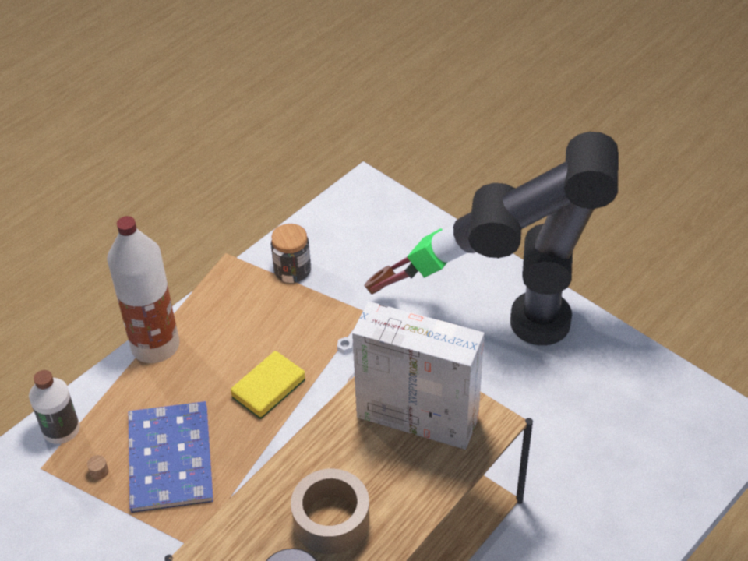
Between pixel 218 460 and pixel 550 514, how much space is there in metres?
0.55

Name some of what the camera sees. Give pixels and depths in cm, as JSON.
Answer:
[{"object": "bottle", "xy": [142, 294], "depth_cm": 210.5}, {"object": "book", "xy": [169, 456], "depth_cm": 209.2}]

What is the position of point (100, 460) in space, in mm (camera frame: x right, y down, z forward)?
(-447, 294, 2075)

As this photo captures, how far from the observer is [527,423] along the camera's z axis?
1.87m

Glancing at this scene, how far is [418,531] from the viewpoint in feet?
5.76

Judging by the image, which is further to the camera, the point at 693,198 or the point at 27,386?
the point at 693,198

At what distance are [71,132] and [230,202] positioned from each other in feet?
2.07

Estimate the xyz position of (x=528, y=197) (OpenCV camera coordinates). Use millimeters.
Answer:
(243, -130, 1990)

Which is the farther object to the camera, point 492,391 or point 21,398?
point 21,398

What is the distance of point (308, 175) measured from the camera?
3907mm

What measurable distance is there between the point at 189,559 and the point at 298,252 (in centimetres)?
72.4

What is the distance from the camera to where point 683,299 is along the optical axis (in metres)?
3.54

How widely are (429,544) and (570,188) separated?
59.7 cm

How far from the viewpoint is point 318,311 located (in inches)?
91.06

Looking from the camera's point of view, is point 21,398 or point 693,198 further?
point 693,198

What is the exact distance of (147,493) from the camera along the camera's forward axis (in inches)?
80.56

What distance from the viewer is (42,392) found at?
2.05 metres

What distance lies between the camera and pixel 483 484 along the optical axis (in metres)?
2.05
